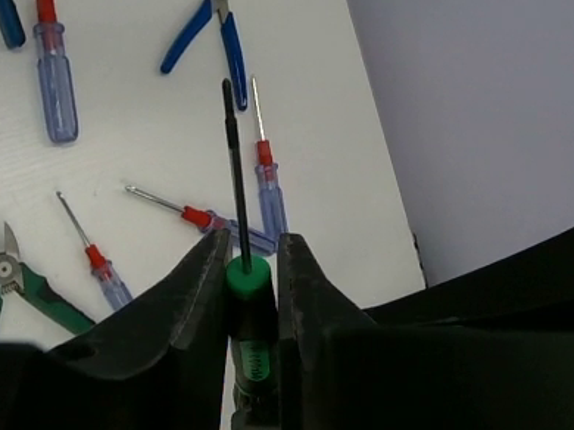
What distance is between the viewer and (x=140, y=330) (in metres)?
0.084

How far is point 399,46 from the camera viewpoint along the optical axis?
2.257 ft

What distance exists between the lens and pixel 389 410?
1.27 inches

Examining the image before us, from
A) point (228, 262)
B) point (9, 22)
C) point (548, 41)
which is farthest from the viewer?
point (548, 41)

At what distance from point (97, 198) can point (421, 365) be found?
401 mm

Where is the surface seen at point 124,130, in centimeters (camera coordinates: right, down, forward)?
(-12.2, -6.4, 42.7)

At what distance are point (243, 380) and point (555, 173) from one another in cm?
58.4

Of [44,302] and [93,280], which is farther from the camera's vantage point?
[93,280]

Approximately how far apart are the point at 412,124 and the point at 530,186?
0.510 feet

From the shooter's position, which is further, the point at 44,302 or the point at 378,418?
the point at 44,302

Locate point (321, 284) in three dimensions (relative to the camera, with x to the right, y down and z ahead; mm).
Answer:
(6, 13, 107)

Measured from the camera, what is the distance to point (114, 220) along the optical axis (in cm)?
41.7

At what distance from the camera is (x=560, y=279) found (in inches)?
5.93

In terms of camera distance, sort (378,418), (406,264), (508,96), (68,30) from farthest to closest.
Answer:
(406,264), (508,96), (68,30), (378,418)

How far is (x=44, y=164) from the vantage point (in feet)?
1.248

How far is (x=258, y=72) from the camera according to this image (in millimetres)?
536

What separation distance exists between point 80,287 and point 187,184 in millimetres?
121

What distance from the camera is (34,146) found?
14.79 inches

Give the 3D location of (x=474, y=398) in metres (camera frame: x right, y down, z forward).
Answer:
(0.010, 0.010, 0.033)

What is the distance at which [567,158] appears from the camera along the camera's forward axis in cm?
62.1

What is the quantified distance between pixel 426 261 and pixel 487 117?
0.706 ft

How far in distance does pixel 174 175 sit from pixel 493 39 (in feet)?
1.278
